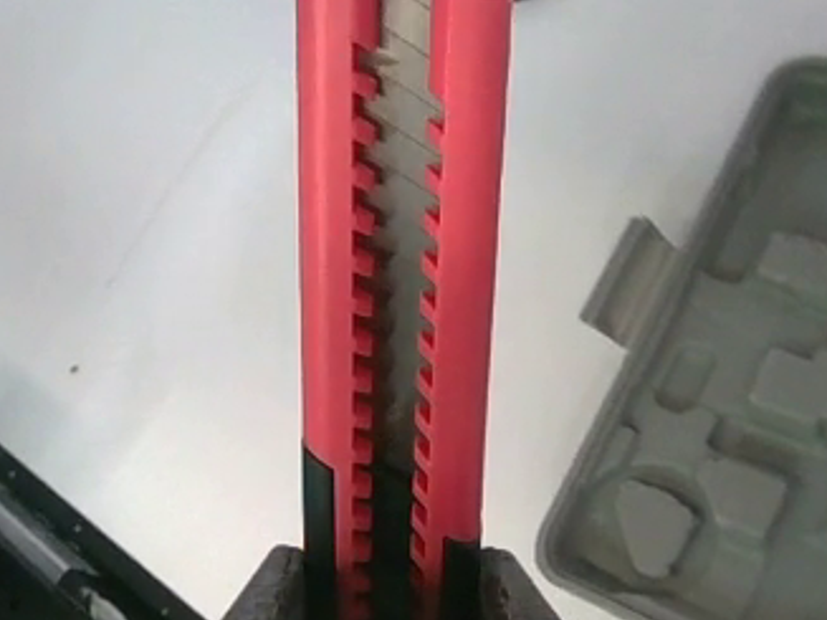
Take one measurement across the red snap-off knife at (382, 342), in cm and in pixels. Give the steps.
True size ≈ 2.3 cm
Edges: (302, 342), (489, 342)
Size in the image = 489 − 302 = 187 px
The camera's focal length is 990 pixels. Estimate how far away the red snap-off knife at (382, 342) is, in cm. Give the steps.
Distance = focal length × true size ÷ size in the image = 990 × 2.3 ÷ 187 = 12.2 cm
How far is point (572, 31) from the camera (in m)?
0.411
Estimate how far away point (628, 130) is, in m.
0.386
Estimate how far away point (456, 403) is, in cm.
12.2
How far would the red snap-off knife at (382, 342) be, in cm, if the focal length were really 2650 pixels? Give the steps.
Distance = focal length × true size ÷ size in the image = 2650 × 2.3 ÷ 187 = 32.6 cm
